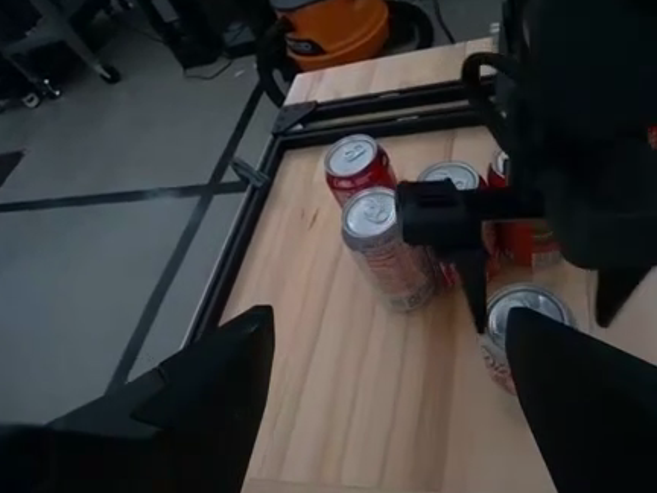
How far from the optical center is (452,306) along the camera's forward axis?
1.526 ft

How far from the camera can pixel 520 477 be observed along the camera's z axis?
0.36 metres

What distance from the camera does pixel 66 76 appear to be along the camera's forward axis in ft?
11.88

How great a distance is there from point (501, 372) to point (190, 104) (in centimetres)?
266.5

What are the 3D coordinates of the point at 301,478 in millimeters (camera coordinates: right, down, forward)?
(-22, 198, 420)

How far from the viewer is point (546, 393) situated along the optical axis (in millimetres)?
87

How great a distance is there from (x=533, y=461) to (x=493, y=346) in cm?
10.0

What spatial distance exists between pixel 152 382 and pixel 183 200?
2.23 metres

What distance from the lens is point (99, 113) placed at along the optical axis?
3.07m

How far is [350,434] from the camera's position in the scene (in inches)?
16.89

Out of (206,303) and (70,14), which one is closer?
(206,303)

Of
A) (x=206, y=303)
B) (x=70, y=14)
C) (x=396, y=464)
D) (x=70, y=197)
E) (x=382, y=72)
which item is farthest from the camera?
(x=70, y=14)

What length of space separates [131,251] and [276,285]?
1734 mm

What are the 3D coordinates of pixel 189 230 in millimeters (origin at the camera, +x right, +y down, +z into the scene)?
(-571, -66, 2057)

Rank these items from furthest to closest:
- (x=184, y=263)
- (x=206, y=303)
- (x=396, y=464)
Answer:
1. (x=184, y=263)
2. (x=206, y=303)
3. (x=396, y=464)

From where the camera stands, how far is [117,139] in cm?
278.9

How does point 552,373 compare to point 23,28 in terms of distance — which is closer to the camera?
point 552,373

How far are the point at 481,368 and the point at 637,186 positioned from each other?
0.841 feet

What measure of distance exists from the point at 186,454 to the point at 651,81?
17.8 cm

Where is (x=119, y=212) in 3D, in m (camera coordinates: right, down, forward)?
(-0.975, -0.160, 2.340)

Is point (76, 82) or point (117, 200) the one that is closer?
point (117, 200)

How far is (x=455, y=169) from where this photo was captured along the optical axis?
1.364 ft

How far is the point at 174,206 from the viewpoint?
7.215ft
